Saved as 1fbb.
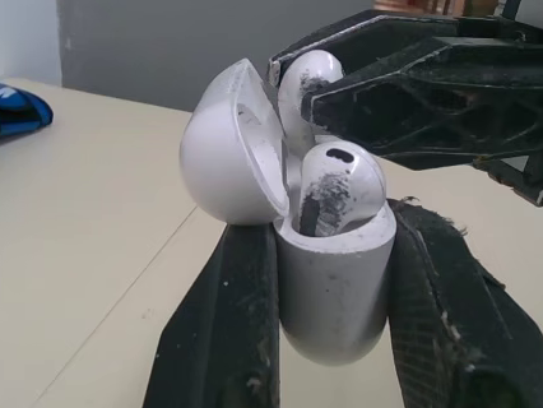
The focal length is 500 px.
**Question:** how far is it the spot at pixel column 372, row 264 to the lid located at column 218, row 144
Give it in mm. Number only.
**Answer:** 29

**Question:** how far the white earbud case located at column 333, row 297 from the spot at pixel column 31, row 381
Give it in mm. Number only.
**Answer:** 264

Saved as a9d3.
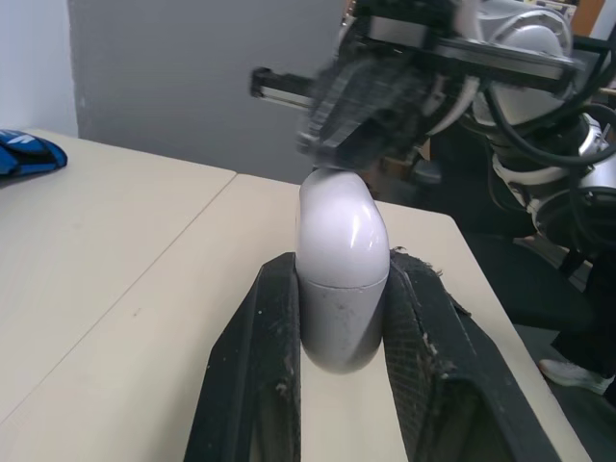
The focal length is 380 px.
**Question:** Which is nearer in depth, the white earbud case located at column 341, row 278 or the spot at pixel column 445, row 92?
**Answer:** white earbud case located at column 341, row 278

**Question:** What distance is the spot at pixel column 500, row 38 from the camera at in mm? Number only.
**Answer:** 197

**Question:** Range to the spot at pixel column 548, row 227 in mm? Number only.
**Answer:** 281

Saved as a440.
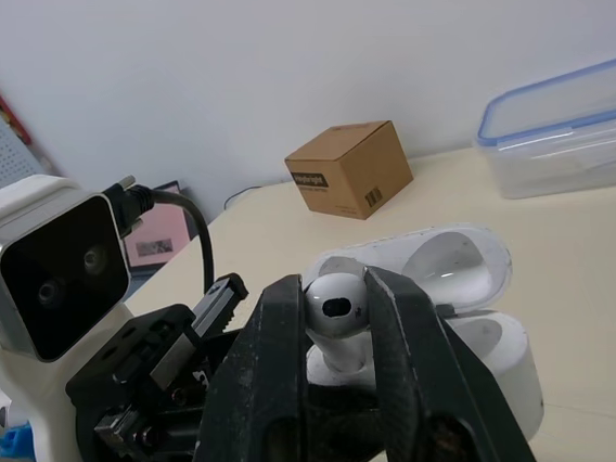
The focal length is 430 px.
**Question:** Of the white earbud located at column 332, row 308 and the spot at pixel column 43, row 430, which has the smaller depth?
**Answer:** white earbud located at column 332, row 308

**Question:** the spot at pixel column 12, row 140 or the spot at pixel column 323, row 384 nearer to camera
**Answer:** spot at pixel column 323, row 384

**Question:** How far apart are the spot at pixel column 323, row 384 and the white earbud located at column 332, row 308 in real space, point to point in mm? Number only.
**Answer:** 20

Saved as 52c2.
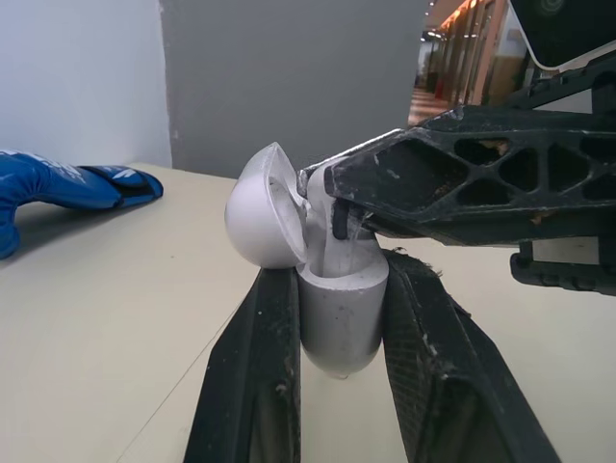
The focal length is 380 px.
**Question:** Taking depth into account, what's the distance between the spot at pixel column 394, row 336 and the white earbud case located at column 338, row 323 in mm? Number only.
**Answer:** 11

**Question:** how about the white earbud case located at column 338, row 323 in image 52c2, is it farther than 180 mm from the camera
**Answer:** No.

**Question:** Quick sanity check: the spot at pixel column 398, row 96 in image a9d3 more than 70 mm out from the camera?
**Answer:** Yes.

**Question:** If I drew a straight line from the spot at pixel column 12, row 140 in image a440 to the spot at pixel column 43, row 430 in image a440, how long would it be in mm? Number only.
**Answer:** 1438

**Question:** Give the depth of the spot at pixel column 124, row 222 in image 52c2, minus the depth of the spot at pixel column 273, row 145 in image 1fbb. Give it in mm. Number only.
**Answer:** 412

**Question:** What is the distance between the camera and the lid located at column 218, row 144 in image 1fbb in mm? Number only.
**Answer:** 75

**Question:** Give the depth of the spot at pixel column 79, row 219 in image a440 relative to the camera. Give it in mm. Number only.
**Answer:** 126

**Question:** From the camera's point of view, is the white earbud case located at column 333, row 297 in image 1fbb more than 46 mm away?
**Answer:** Yes.

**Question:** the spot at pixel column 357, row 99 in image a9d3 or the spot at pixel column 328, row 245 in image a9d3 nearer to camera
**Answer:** spot at pixel column 328, row 245 in image a9d3

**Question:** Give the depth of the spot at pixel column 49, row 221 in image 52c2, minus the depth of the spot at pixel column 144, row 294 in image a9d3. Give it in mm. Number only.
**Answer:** 136

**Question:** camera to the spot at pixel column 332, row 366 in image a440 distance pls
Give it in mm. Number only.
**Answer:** 104

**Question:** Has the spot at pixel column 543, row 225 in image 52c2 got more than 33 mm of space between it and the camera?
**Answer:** Yes.

